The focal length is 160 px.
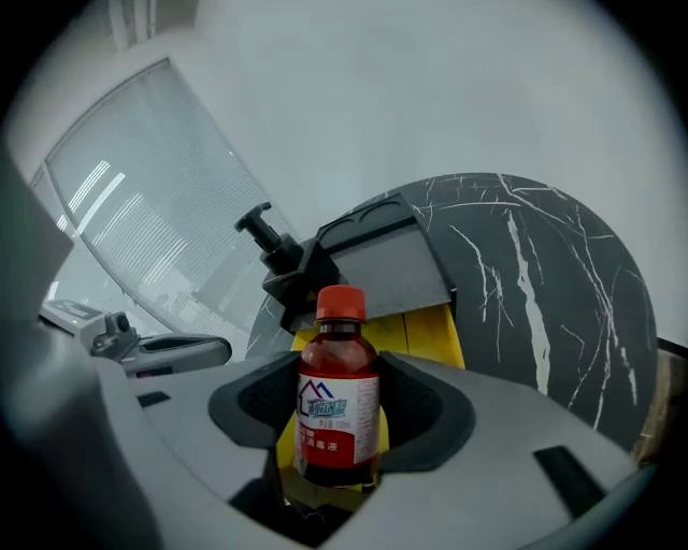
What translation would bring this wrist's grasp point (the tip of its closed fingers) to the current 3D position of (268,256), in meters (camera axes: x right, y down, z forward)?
(-0.076, -0.071, 0.061)

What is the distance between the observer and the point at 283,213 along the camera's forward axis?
113.8 cm

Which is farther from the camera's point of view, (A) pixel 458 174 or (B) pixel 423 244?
(A) pixel 458 174

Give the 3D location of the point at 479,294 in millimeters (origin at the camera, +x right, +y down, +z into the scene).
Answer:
(172, 28, 170)

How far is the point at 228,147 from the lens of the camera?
759mm

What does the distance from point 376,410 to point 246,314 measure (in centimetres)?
76.6

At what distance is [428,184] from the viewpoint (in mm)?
450

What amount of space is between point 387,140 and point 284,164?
0.648 meters

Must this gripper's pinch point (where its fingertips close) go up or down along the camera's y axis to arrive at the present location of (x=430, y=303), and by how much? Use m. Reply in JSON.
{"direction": "up", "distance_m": 0.025}

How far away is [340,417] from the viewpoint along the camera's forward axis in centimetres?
6.3

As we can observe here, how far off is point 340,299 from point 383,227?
0.188 m

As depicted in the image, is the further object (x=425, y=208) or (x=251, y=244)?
(x=251, y=244)

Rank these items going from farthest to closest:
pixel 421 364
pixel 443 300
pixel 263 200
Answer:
1. pixel 263 200
2. pixel 443 300
3. pixel 421 364

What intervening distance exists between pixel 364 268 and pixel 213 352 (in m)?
0.201

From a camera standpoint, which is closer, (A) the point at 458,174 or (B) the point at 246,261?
(A) the point at 458,174

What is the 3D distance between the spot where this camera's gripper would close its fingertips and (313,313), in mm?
104

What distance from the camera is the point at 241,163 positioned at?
2.777 ft

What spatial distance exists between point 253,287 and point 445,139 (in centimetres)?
99.7

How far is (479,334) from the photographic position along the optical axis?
0.467ft

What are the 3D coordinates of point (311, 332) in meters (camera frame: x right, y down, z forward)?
(-0.049, 0.088, 0.229)

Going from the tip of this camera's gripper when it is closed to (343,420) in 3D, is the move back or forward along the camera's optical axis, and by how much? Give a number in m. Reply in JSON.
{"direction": "back", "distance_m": 0.044}

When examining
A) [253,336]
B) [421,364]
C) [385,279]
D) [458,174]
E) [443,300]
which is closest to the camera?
[421,364]

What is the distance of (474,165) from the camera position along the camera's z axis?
0.364 meters

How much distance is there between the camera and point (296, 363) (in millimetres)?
80

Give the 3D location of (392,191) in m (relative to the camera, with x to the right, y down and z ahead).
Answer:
(0.177, -0.296, 0.541)

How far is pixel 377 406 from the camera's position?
73 mm
